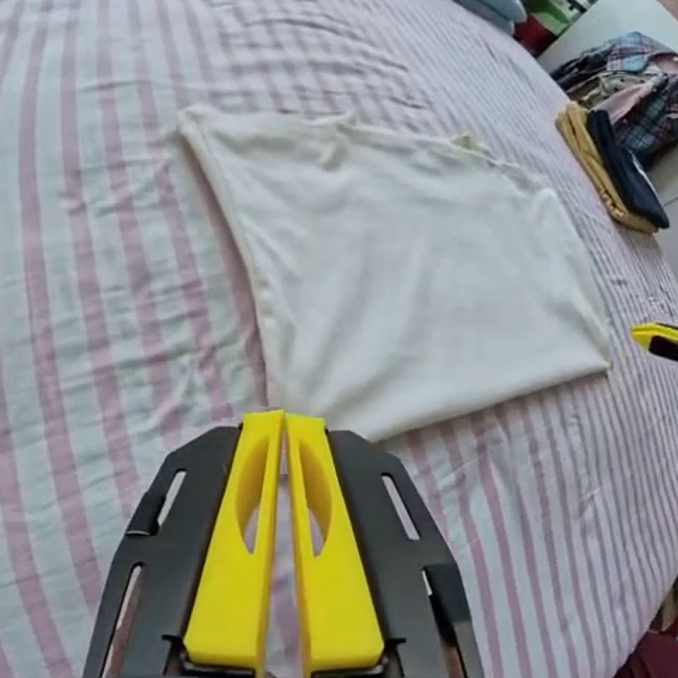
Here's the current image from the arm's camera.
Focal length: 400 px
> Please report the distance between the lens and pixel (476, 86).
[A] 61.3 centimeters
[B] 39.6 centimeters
[A] 61.3 centimeters
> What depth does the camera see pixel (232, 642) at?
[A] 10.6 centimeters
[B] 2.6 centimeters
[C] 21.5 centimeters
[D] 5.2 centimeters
[D] 5.2 centimeters
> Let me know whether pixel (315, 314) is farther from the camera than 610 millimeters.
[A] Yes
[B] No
[B] No
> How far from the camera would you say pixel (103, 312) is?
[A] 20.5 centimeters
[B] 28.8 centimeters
[A] 20.5 centimeters
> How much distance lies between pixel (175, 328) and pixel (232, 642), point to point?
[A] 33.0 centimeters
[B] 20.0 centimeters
[B] 20.0 centimeters
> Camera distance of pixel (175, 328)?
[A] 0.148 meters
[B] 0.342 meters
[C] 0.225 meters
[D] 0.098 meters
[C] 0.225 meters
